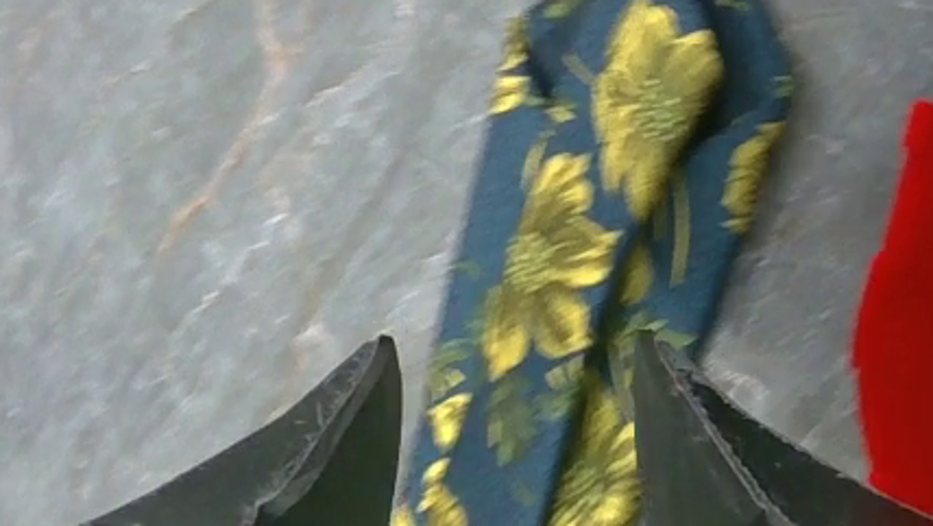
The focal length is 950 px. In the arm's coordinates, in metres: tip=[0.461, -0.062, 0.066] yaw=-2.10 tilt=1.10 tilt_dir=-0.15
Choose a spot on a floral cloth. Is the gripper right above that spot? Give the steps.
Floral cloth: at (641, 92)
Spot straight below the gripper: (676, 354)
Error right in the image: about 0.002 m
Error up in the image: about 0.051 m
Image right, in the arm's axes = (cos(yaw), sin(yaw)) = (cos(-2.10), sin(-2.10)) = (-0.505, -0.863)
Image up, in the arm's axes = (-sin(yaw), cos(yaw)) = (0.863, -0.505)
Move = error right * image right + error up * image up = 0.002 * (-0.505, -0.863) + 0.051 * (0.863, -0.505) = (0.043, -0.027) m
New position = tip + move = (0.461, -0.062) + (0.043, -0.027) = (0.504, -0.089) m
Distance to move = sqrt(0.043^2 + (-0.027)^2) = 0.051 m
Lined up (within 0.02 m)? 0.051 >= 0.02, so no
